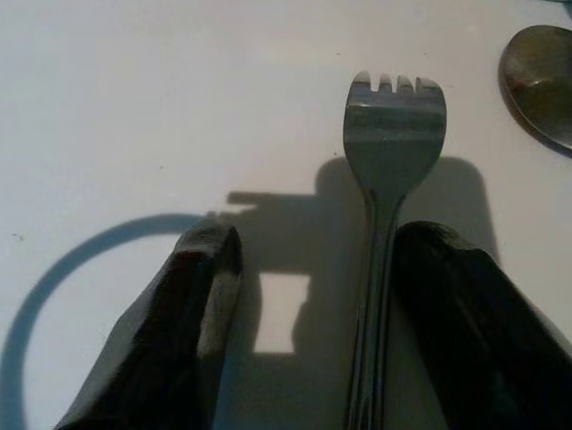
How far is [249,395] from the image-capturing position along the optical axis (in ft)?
0.307

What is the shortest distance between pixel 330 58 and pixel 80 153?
0.089m

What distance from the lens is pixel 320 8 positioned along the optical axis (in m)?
0.158

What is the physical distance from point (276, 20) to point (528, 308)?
13.5cm

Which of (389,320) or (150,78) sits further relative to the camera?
(150,78)

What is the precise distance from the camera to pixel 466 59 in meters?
0.140

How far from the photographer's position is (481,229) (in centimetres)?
11.3

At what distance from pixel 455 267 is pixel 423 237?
0.017 m

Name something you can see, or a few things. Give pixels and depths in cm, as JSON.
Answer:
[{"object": "spoon", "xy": [551, 84], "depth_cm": 13.4}, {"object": "metal fork", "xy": [393, 122], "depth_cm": 11.5}]

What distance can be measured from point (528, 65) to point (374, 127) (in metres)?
0.069

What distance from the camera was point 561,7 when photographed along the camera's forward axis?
0.504 ft

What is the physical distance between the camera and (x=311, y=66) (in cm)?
13.7

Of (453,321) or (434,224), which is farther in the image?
(434,224)

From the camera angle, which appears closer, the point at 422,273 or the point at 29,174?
the point at 422,273

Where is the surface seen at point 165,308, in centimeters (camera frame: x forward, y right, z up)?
(6.8, -2.0, -1.6)

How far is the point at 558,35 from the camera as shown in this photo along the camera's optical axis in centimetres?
14.4

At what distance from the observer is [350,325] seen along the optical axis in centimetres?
9.8

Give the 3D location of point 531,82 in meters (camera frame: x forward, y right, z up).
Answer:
(0.135, 0.084, 0.045)
